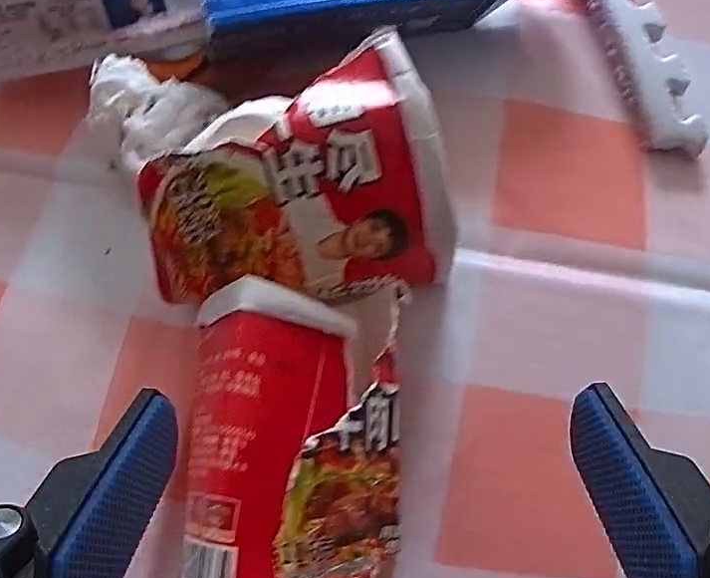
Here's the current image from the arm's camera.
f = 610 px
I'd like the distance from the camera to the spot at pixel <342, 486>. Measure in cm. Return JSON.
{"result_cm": 13.5}
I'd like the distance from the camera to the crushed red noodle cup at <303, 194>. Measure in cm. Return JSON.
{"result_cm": 15.9}
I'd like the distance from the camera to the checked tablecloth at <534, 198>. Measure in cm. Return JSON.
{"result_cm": 20.5}
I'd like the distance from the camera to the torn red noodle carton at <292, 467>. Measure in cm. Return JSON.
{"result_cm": 13.9}
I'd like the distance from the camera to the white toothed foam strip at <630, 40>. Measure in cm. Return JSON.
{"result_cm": 21.3}
